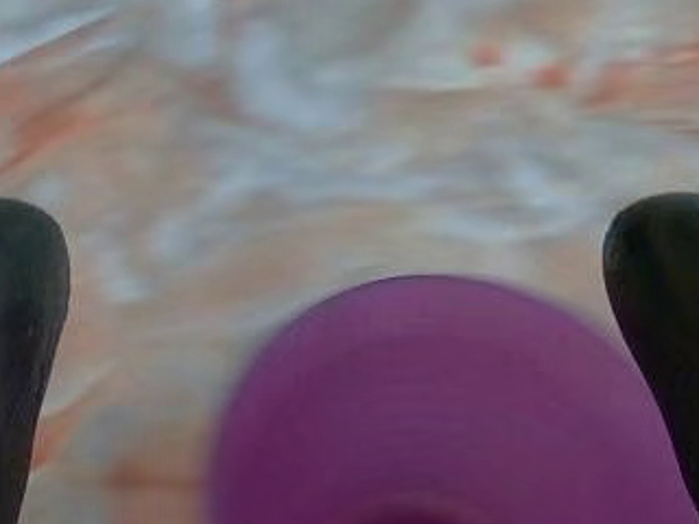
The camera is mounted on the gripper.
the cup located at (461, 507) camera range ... 19.9cm
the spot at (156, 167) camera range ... 27.4cm
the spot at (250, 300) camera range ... 24.4cm
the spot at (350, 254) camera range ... 25.3cm
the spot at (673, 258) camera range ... 9.8cm
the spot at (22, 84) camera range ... 29.9cm
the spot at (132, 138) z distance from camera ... 28.2cm
